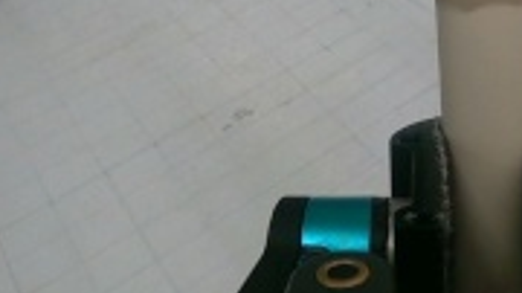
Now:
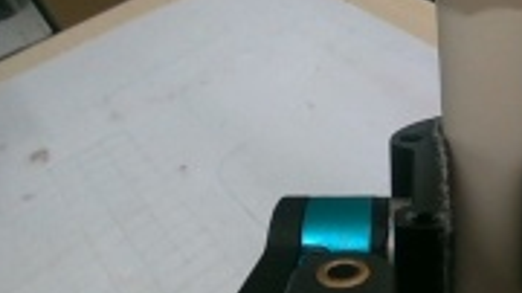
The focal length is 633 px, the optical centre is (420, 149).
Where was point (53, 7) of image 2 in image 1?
out of view
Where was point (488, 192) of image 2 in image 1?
moved
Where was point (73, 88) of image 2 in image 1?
out of view
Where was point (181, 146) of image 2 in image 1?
out of view
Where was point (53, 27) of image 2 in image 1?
out of view
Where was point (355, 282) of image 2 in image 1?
on the gripper
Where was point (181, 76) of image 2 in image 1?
out of view
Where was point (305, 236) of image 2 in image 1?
on the gripper
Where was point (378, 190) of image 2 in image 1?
out of view
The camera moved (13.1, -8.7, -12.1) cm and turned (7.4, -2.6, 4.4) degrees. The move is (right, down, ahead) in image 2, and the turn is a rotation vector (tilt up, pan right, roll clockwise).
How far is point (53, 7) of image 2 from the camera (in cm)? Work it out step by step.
Same point in image 1: out of view, so can't triangulate
Depth by eye ~ 196.6 cm
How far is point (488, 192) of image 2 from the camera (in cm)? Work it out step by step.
Same point in image 1: it moved, so can't triangulate
Depth by eye ~ 9.5 cm
